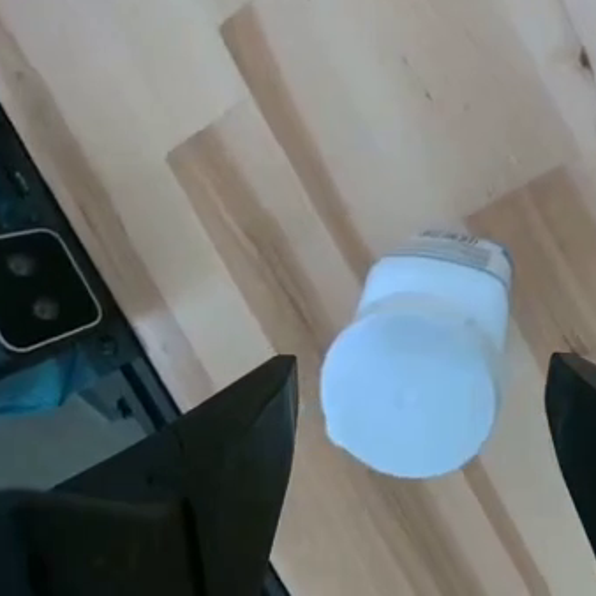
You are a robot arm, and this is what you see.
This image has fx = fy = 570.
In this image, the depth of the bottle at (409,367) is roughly 122 millimetres.
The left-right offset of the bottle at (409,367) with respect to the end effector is 3 millimetres to the left.
